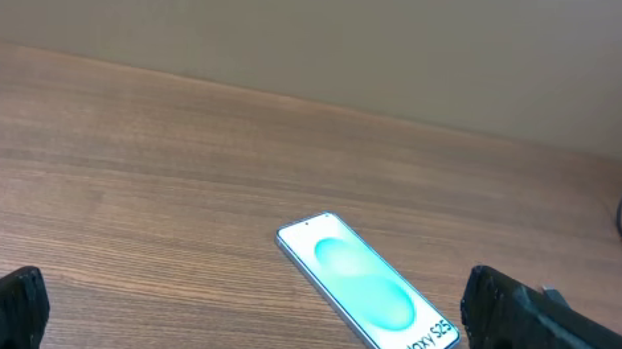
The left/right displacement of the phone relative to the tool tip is 0.087 m right.
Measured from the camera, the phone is 0.328 m away.
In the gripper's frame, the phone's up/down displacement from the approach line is 0.180 m down.
